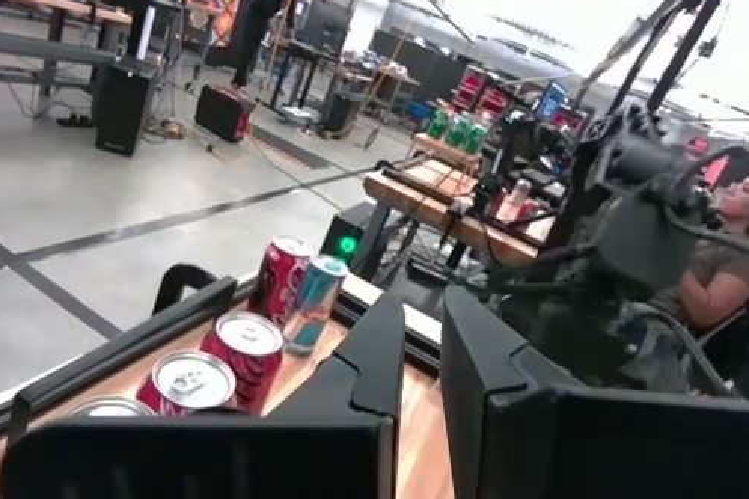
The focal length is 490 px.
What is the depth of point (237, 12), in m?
5.144
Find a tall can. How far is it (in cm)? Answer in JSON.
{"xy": [324, 275], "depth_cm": 63.0}
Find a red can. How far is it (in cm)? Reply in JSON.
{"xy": [288, 252], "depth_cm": 66.3}
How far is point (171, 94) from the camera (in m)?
4.610
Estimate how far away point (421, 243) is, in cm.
308.2
